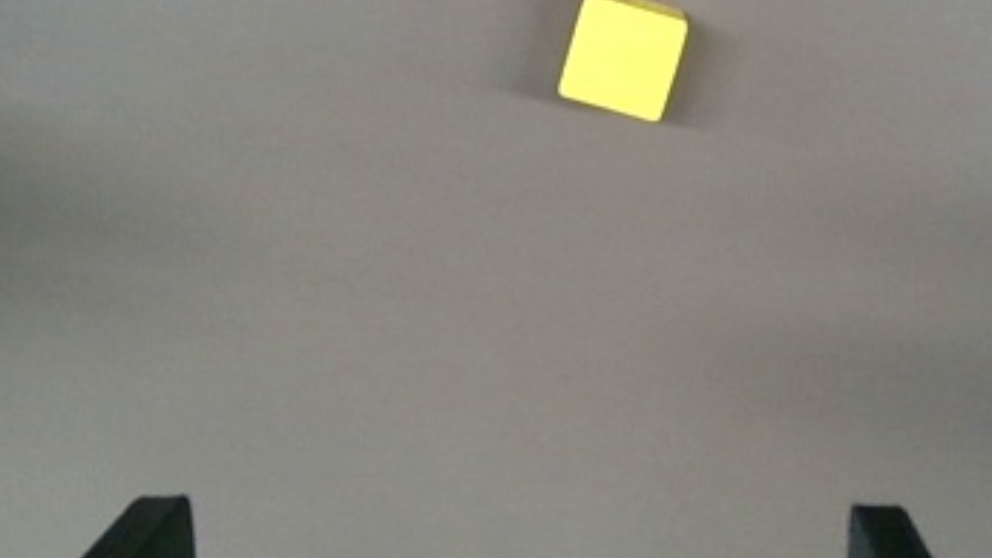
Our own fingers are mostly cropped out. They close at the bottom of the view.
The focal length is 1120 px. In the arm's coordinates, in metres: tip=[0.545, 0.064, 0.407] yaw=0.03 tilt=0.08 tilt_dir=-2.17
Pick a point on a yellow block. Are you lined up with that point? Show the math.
Yellow block: pixel (628, 38)
Spot straight below the gripper: (614, 100)
Offset right in the image ≈ 0.008 m
Offset up in the image ≈ 0.036 m
Image right, in the arm's axes = (cos(yaw), sin(yaw)) = (cos(0.03), sin(0.03)) = (1.000, 0.030)
Image up, in the arm's axes = (-sin(yaw), cos(yaw)) = (-0.030, 1.000)
Move = offset right · image right + offset up · image up = 0.008 · (1.000, 0.030) + 0.036 · (-0.030, 1.000) = (0.007, 0.036) m
Target = tip + move = (0.545, 0.064) + (0.007, 0.036) = (0.552, 0.100) m
Length of the move = √(0.007² + 0.036²) = 0.037 m
Lined up (within 0.02 m)? 0.037 ≥ 0.02, so no
